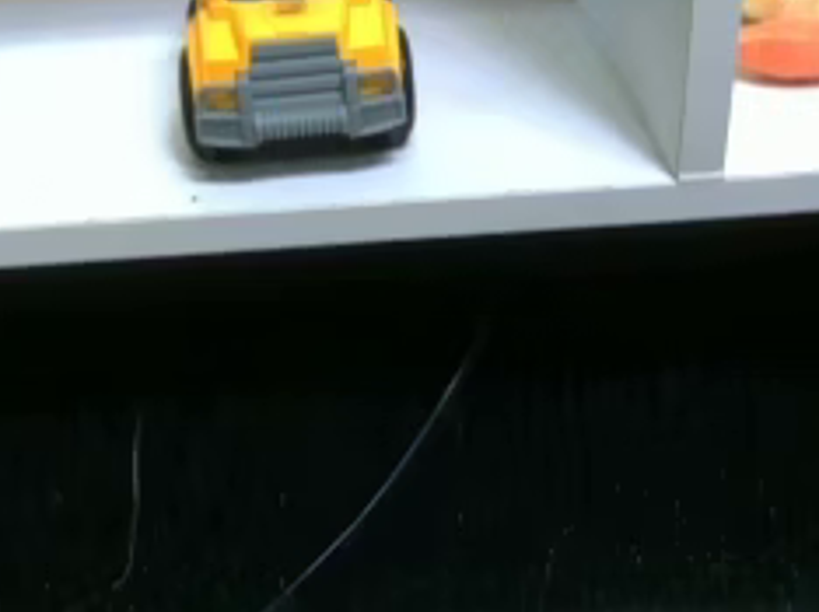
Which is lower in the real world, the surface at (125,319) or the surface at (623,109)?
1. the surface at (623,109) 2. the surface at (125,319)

2.

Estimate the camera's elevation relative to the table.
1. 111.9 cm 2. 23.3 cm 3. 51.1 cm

2.

